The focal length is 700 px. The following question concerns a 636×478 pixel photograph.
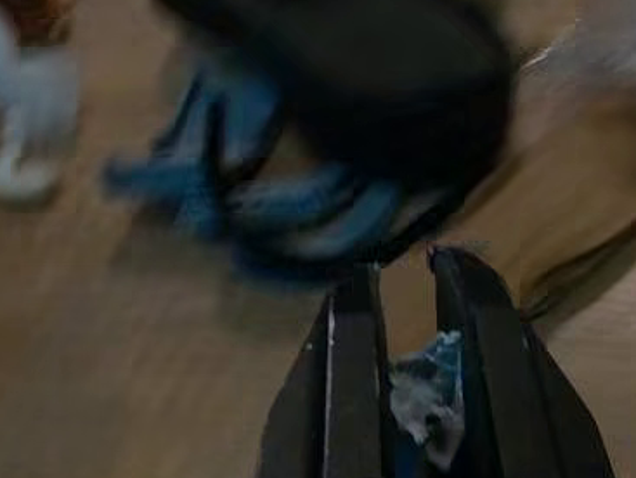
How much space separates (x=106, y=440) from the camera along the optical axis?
0.664ft

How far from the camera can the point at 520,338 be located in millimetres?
85

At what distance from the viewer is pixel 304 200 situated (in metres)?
0.21

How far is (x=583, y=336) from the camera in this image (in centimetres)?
17.0

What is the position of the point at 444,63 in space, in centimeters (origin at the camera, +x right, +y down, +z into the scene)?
(3.7, -5.2, 20.1)

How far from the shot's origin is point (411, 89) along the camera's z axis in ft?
0.63

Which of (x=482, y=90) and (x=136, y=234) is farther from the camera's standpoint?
(x=136, y=234)

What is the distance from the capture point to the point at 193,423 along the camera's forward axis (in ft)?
0.64

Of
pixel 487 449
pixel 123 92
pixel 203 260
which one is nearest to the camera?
pixel 487 449

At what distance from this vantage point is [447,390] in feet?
0.29

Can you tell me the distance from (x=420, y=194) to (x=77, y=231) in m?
0.14

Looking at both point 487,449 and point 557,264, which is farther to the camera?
point 557,264

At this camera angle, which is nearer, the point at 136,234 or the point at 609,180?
the point at 609,180

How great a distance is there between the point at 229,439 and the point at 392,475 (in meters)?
0.13

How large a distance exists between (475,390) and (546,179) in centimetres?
12.9

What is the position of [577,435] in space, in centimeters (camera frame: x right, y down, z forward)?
(2.8, 2.1, 7.5)

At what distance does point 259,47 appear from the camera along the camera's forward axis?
0.762 feet

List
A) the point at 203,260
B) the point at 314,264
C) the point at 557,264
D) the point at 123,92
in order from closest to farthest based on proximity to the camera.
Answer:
the point at 557,264
the point at 314,264
the point at 203,260
the point at 123,92

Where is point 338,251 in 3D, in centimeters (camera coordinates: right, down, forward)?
(0.6, 0.3, 20.3)

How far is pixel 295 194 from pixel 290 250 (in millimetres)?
20

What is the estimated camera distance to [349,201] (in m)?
0.21

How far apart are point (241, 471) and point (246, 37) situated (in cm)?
14.5

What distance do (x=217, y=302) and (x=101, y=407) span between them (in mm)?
45
